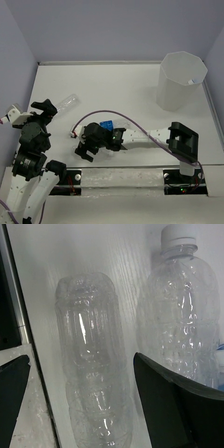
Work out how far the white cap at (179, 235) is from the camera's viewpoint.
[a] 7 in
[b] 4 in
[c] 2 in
[a]
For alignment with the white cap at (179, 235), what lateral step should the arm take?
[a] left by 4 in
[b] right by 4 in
[b]
